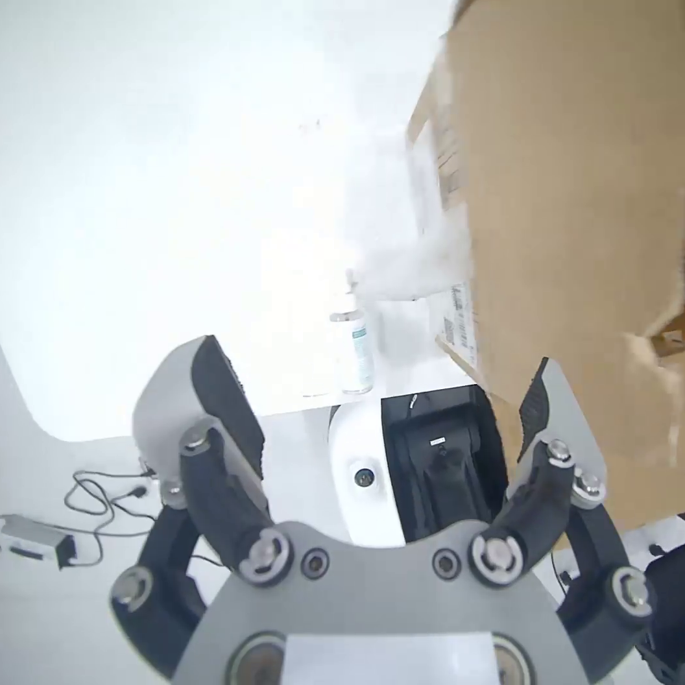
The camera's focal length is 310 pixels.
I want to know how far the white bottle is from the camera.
13.7 inches

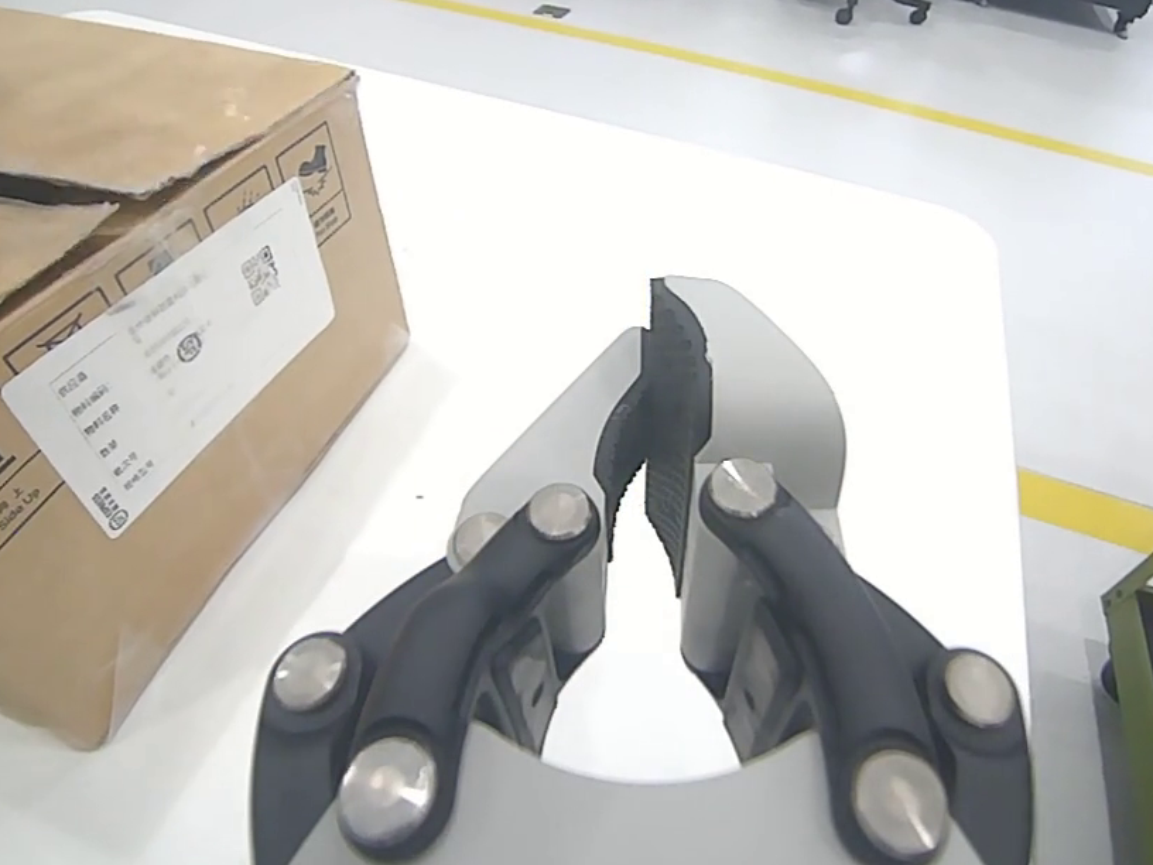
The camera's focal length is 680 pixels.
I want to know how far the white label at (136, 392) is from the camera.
9.0 inches

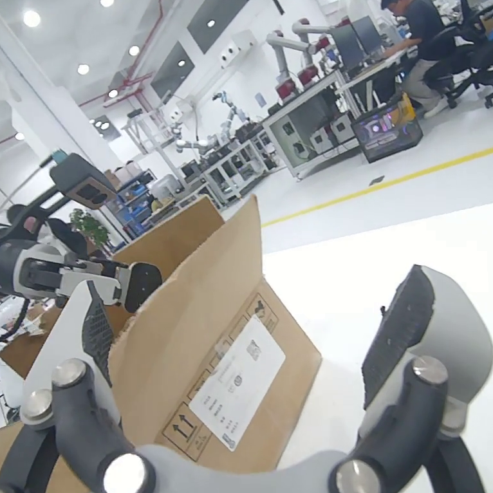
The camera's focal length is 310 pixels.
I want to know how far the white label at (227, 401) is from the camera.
12.2 inches

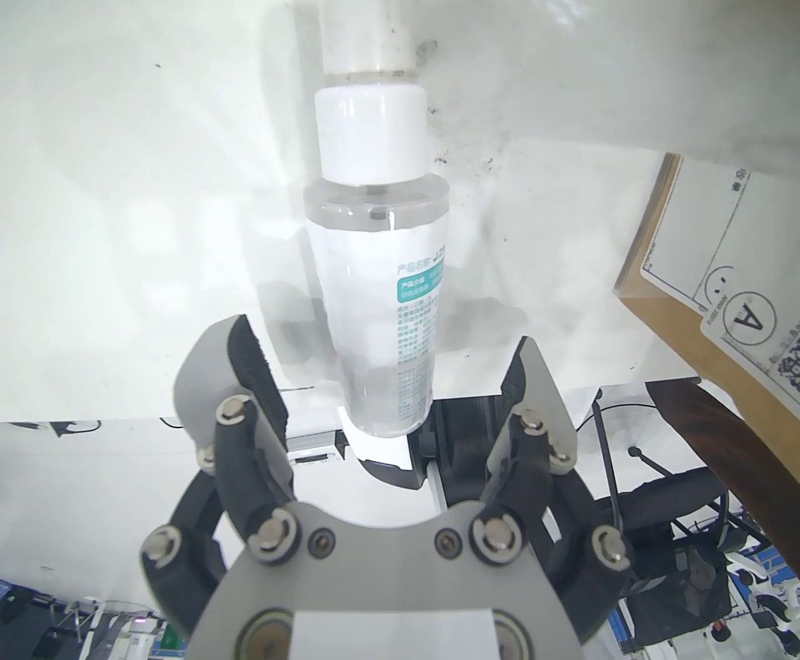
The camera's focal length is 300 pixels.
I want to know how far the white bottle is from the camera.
2.8 inches

